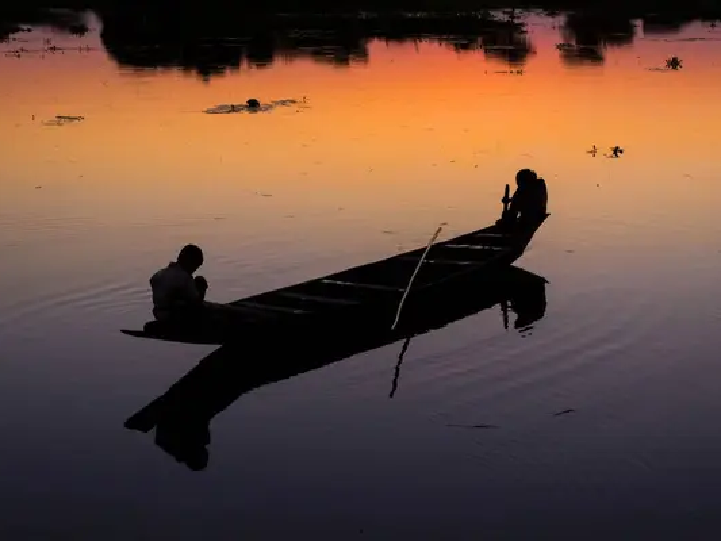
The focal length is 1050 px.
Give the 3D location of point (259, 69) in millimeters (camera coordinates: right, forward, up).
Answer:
(-3256, 33654, 6448)

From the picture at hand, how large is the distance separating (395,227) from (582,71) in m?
20.2

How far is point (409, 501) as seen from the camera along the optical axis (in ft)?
23.0

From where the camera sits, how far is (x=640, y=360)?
378 inches

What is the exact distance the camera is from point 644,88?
2814 cm

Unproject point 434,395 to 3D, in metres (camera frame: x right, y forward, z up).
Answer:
(0.63, 8.90, -1.06)

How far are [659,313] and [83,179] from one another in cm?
1060

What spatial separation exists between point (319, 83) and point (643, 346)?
21.9m

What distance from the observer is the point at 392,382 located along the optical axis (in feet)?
30.4

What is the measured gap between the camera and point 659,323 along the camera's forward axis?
1059 centimetres

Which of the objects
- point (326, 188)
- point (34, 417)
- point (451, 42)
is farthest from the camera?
point (451, 42)

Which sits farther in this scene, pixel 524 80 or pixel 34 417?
pixel 524 80

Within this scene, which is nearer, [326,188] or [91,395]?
[91,395]

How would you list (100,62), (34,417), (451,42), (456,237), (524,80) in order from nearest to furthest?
(34,417) < (456,237) < (524,80) < (100,62) < (451,42)

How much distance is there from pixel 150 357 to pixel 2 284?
3152 millimetres

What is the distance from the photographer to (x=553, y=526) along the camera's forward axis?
6654mm

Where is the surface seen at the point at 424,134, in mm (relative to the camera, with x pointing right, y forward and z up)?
(1327, 21849, 2837)

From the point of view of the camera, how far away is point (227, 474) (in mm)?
7469

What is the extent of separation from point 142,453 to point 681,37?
1587 inches

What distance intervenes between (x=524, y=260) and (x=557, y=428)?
17.5ft

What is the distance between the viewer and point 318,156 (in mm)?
19742

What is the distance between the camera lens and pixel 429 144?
20.8 m
